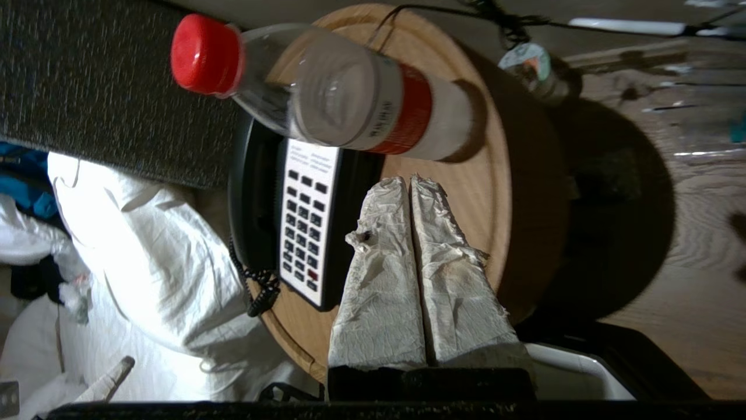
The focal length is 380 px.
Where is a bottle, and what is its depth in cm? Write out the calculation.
Location: (338, 97)
Edge pixels: (299, 139), (342, 37)
Size in pixels = sqrt((342 - 299)**2 + (139 - 37)**2) = 111 px
Real size ~ 6.0 cm
Depth = focal length * real size / size in pixels = 380 * 6.0 / 111 = 20.5 cm
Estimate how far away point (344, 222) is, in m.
0.358
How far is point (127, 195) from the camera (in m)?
0.551
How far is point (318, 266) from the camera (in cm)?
38.0
